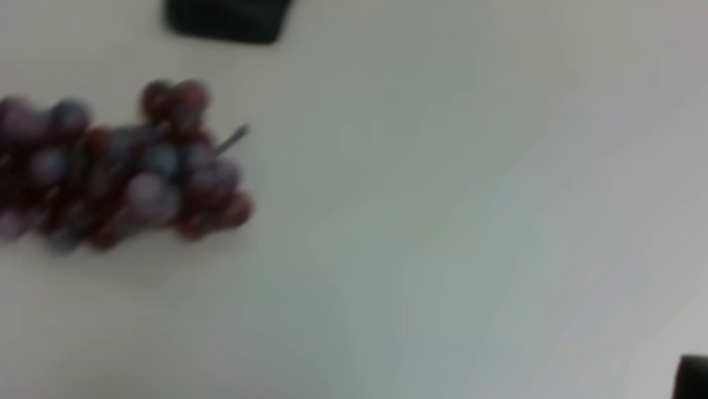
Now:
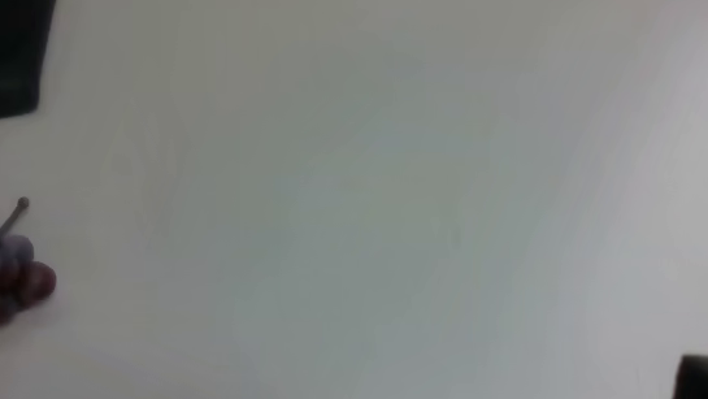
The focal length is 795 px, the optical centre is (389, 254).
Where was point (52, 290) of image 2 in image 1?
[249, 217]
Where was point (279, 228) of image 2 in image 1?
[471, 216]
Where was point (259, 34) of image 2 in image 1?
[500, 15]
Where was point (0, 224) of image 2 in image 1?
[216, 143]
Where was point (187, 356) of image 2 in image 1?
[353, 317]
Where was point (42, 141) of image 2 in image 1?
[271, 74]
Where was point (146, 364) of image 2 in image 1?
[313, 313]
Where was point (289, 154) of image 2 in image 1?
[499, 144]
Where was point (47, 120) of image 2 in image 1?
[281, 55]
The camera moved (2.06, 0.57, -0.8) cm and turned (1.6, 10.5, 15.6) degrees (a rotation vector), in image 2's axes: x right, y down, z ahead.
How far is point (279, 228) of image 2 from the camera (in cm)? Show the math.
Match in image 1: (471, 216)
Lens distortion: small
Corrected for the turn = (471, 216) rotated by (-1.6, -10.5, -15.6) degrees = (316, 237)
Shift in x = 316 - 279 = 37 px
Pixels from centre = 316 - 389 = -73 px
Depth = (focal length * move right - pixels from centre * move ahead) / shift = (795 * 2.06 - (-73) * (-0.8)) / 37 = (1637.7 - 58.4) / 37 = 1579.3 / 37 = 42.7 cm
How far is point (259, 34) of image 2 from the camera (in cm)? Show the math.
Match in image 1: (500, 15)
Lens distortion: small
Corrected for the turn = (500, 15) rotated by (-1.6, -10.5, -15.6) degrees = (290, 38)
Shift in x = 290 - 259 = 31 px
Pixels from centre = 290 - 389 = -99 px
Depth = (focal length * move right - pixels from centre * move ahead) / shift = (795 * 2.06 - (-99) * (-0.8)) / 31 = (1637.7 - 79.2) / 31 = 1558.5 / 31 = 50.3 cm
